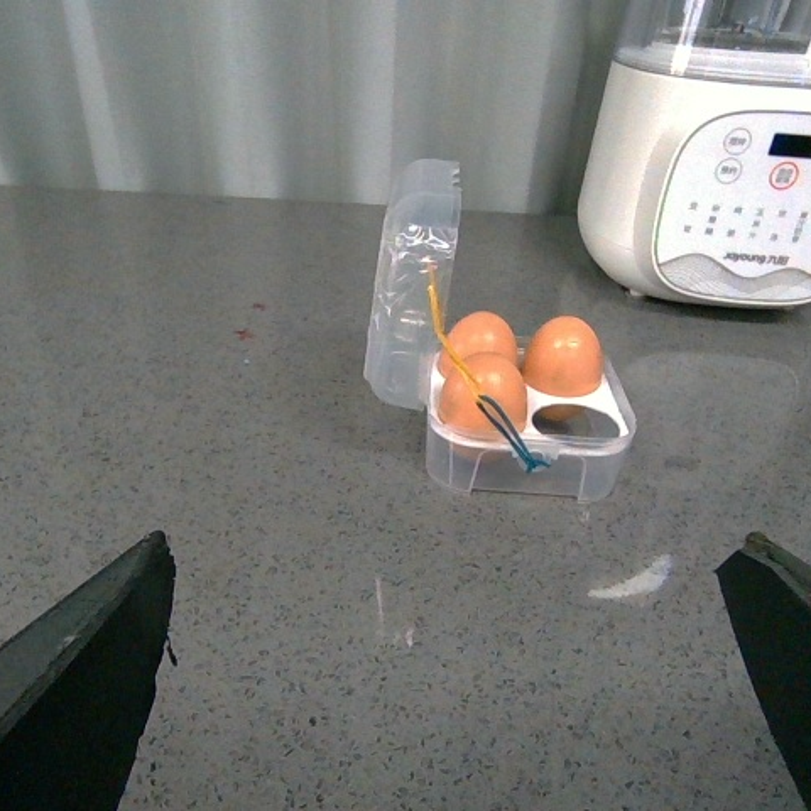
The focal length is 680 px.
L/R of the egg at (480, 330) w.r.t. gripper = right
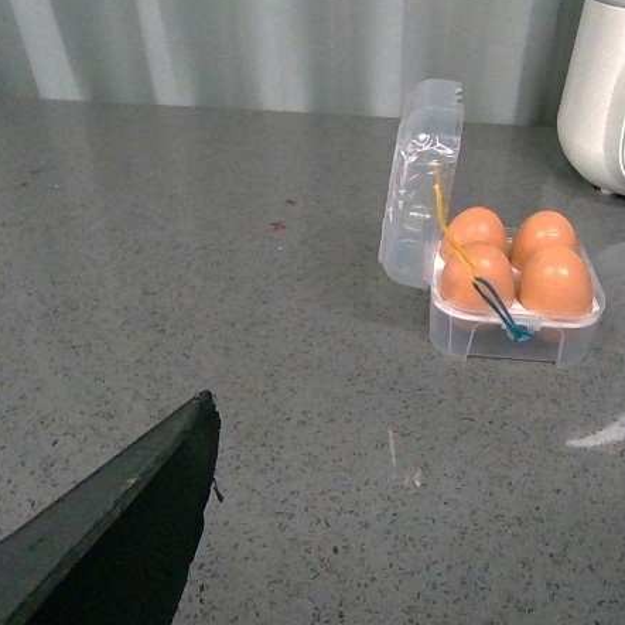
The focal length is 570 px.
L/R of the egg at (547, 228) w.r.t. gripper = right
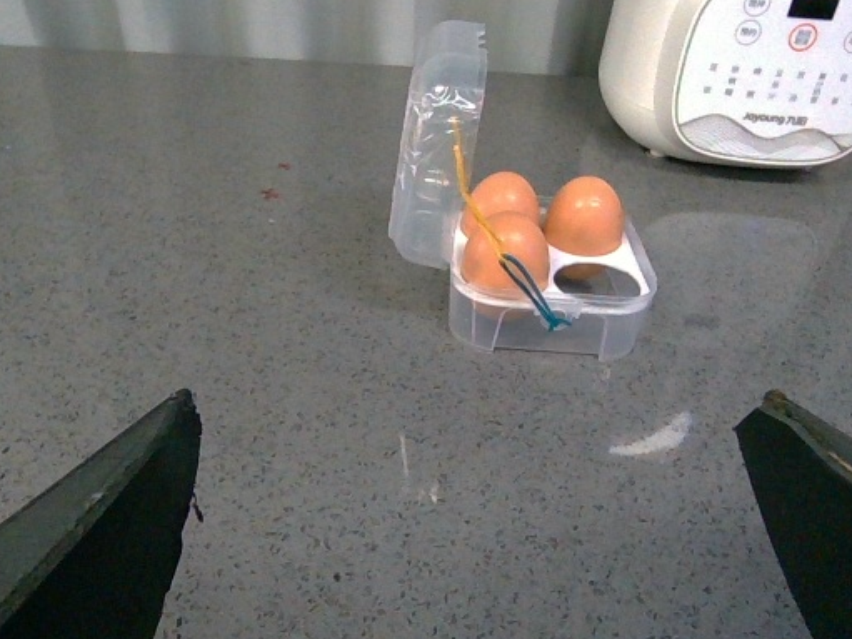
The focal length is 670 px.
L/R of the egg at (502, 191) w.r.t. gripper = right
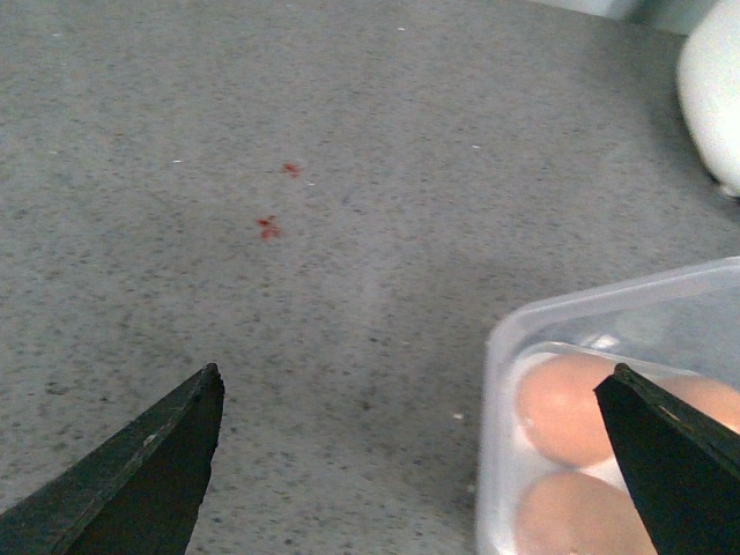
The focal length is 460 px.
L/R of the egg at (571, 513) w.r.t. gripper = right
